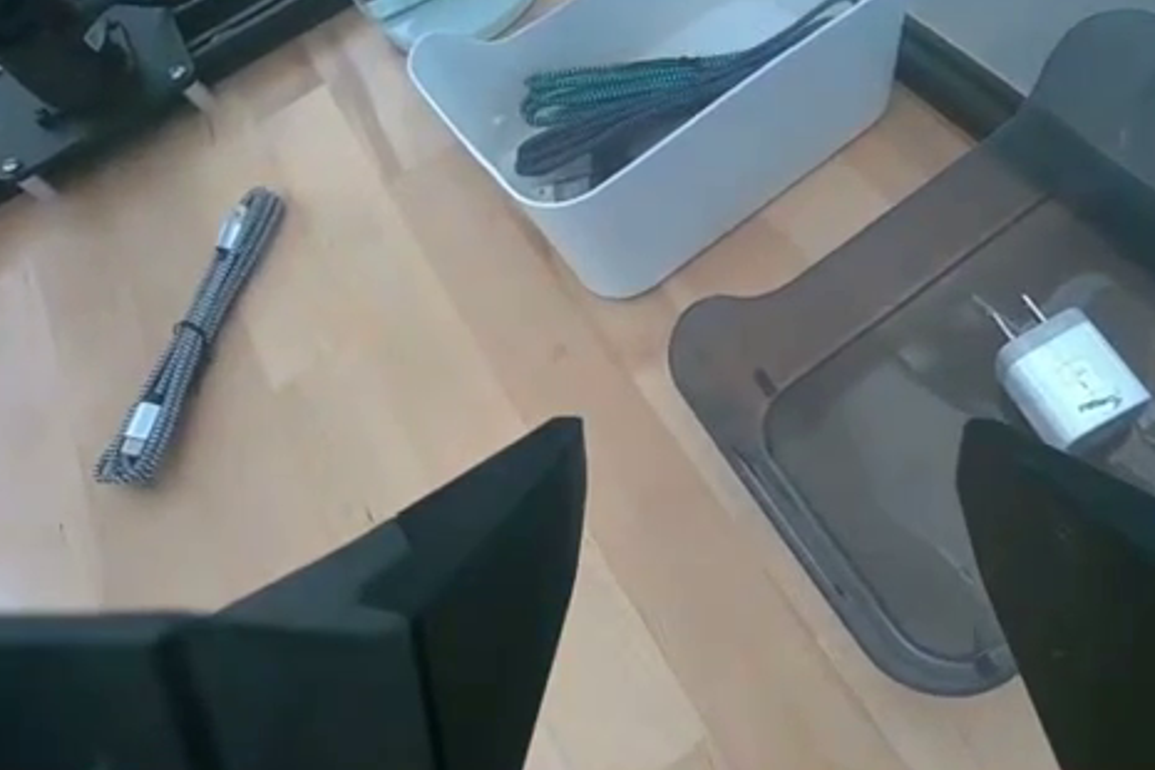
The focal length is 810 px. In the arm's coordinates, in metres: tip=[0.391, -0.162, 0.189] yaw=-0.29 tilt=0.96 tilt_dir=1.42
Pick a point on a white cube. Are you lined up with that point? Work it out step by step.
White cube: pixel (1069, 376)
Spot straight below the gripper: (844, 710)
Offset right in the picture ≈ 0.087 m
Offset up in the picture ≈ 0.092 m
Picture right, in the arm's axes = (cos(yaw), sin(yaw)) = (cos(-0.29), sin(-0.29)) = (0.958, -0.286)
Picture up, in the arm's axes = (-sin(yaw), cos(yaw)) = (0.286, 0.958)
Move = offset right · picture right + offset up · picture up = 0.087 · (0.958, -0.286) + 0.092 · (0.286, 0.958) = (0.110, 0.063) m
Goal = tip + move = (0.391, -0.162) + (0.110, 0.063) = (0.501, -0.099) m
Length of the move = √(0.110² + 0.063²) = 0.127 m
Lined up (within 0.02 m)? 0.127 ≥ 0.02, so no
